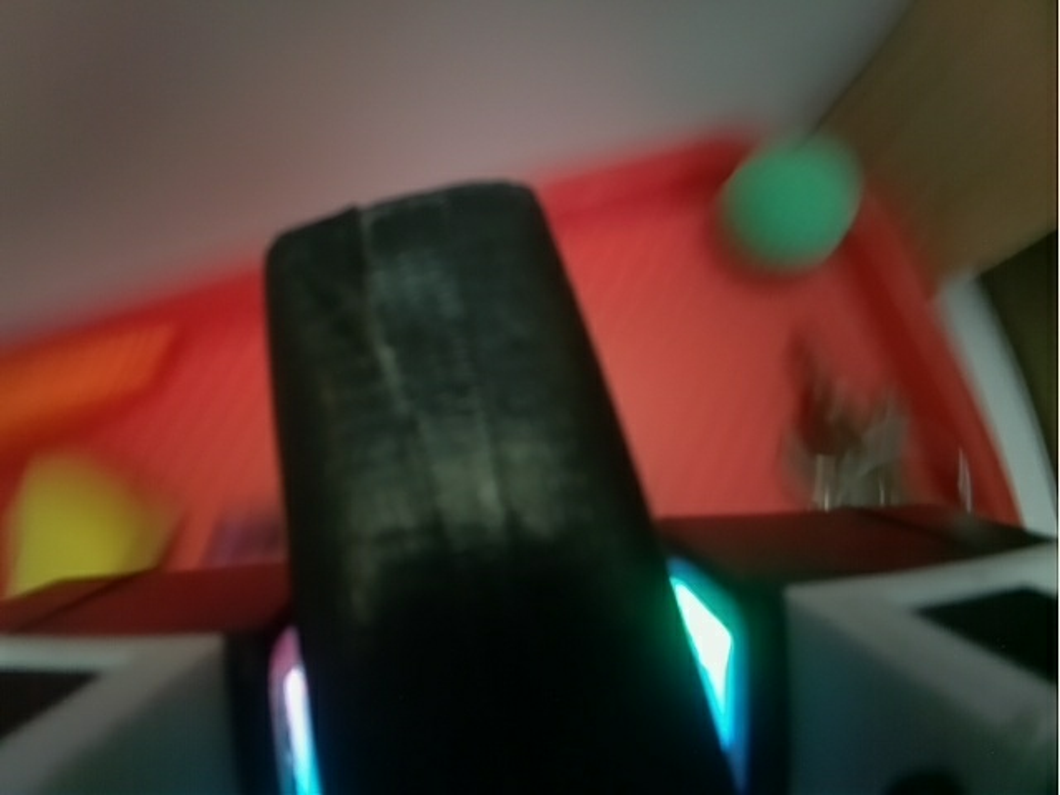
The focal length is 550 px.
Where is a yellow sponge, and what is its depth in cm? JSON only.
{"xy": [78, 522], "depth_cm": 15.8}
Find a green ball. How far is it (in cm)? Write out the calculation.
Location: (789, 202)
Edges: (751, 156), (839, 243)
Apparent span = √((839 - 751)² + (243 - 156)²) = 124 px
Physical span ≈ 4.0 cm
Distance from the camera = focal length × physical span / apparent span = 550 × 4.0 / 124 = 17.7 cm
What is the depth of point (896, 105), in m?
0.16
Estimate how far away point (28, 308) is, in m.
0.18
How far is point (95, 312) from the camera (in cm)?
18.1
